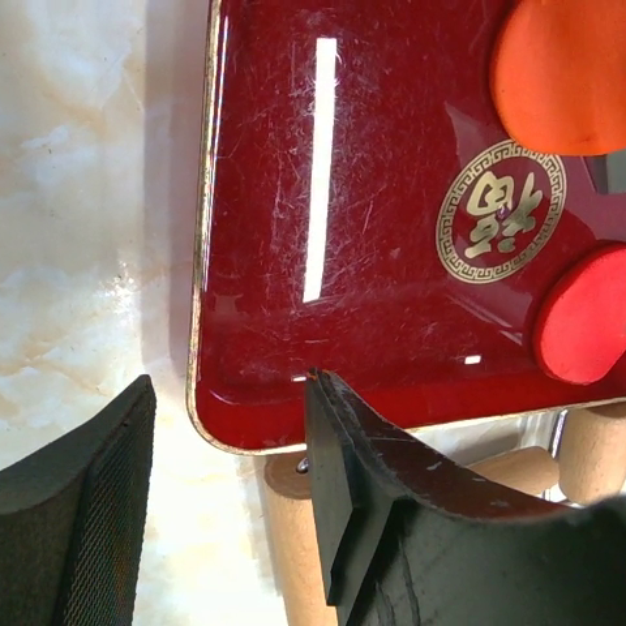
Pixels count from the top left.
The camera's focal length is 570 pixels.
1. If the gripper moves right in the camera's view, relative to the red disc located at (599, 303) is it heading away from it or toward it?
toward it
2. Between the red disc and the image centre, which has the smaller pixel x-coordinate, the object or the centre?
the centre
